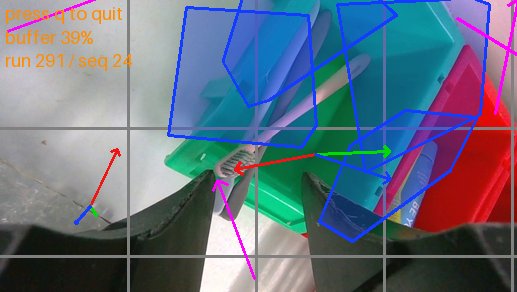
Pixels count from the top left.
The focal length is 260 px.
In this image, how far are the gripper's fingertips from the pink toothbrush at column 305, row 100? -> 69 millimeters
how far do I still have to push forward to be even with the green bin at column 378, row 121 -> 58 millimeters
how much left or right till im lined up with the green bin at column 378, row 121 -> Right by 89 millimeters
